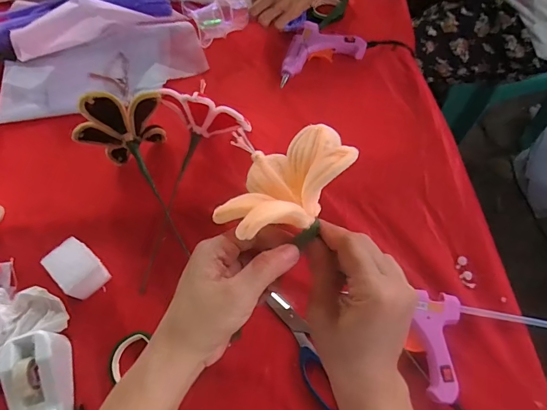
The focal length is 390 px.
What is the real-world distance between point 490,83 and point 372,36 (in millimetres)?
237

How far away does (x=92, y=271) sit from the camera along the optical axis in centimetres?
43.2

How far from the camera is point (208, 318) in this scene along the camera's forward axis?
0.855 feet

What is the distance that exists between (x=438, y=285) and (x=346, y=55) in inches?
14.06

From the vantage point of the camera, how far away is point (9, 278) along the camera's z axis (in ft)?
1.534

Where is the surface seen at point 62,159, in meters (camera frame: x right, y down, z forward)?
(-0.292, -0.063, 0.533)

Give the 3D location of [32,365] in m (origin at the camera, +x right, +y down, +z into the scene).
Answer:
(-0.243, 0.162, 0.388)

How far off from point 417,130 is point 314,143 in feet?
0.906

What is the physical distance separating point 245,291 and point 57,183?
1.232 feet

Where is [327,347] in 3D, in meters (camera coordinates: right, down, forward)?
(0.038, 0.101, 0.271)

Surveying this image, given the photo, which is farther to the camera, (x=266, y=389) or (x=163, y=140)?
(x=163, y=140)

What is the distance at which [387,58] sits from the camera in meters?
0.575

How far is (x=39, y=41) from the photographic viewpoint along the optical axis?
547 millimetres

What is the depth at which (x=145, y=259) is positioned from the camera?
472 millimetres

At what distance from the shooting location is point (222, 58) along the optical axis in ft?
1.927

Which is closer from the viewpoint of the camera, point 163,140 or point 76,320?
point 76,320

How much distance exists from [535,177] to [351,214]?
0.880m

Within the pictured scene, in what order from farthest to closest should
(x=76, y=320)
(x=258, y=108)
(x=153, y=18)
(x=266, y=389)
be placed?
(x=153, y=18) > (x=258, y=108) > (x=76, y=320) > (x=266, y=389)

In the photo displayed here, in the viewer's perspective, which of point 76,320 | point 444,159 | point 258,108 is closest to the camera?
point 76,320

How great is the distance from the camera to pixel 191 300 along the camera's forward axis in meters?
0.263

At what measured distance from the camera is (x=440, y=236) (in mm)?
457

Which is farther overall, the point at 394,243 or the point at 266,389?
the point at 394,243

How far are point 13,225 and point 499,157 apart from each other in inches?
46.35
